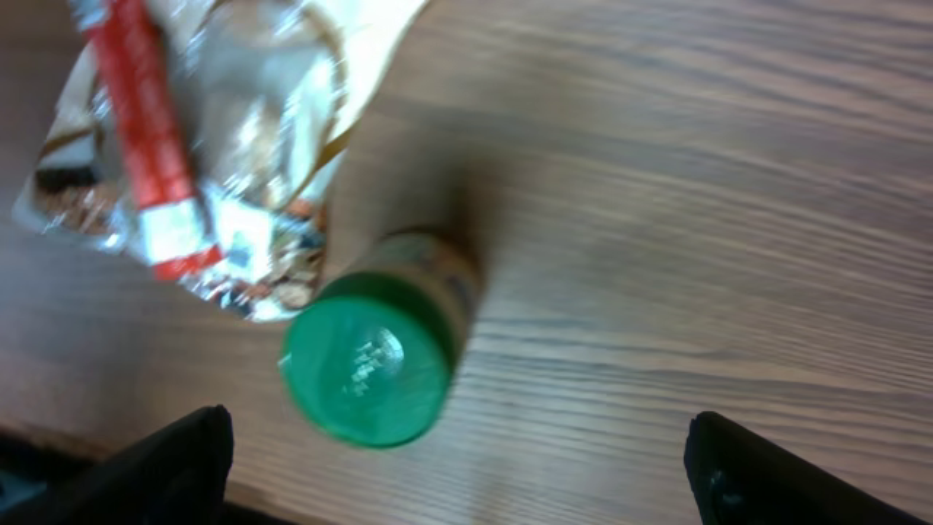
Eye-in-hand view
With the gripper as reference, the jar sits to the left.
